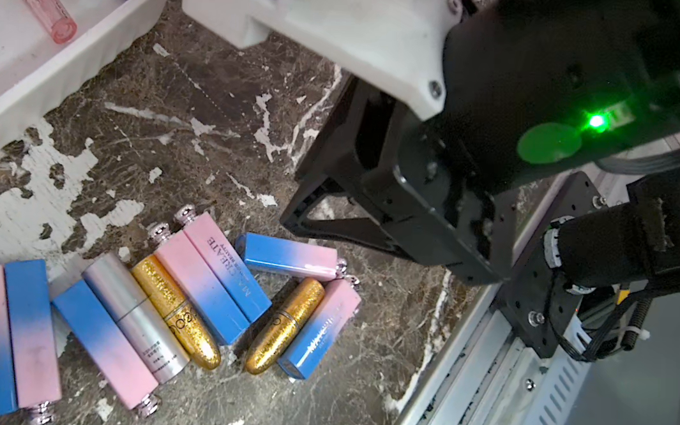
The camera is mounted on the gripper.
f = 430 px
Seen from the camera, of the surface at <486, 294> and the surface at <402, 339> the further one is the surface at <486, 294>.
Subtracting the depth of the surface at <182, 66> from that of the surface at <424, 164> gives -146 mm.
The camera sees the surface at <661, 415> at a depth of 496 mm.
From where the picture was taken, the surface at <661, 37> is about 124 mm away.
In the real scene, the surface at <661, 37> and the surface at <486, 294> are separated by 307 mm, point to point.
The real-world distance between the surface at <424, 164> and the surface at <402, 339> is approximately 222 mm.
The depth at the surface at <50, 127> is 232 mm.
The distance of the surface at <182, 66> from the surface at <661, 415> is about 548 mm.
